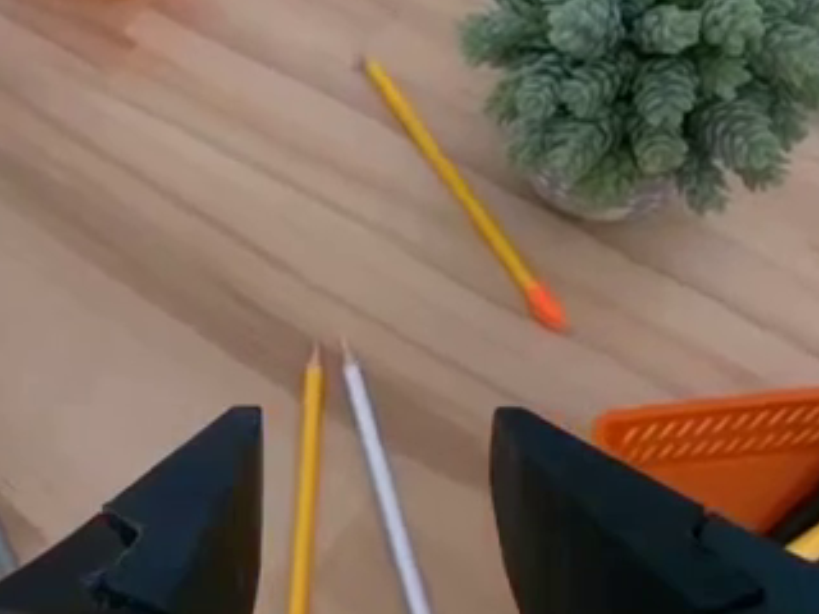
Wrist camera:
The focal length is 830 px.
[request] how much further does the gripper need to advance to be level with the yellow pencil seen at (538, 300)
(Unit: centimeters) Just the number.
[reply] 26.0
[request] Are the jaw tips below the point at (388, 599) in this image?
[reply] Nope
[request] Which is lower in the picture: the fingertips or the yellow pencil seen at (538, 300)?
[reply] The fingertips
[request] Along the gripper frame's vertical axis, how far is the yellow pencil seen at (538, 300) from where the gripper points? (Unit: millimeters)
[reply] 80 down
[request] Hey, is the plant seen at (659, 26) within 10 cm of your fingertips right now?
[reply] Nope
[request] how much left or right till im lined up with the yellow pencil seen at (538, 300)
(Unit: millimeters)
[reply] 94 right
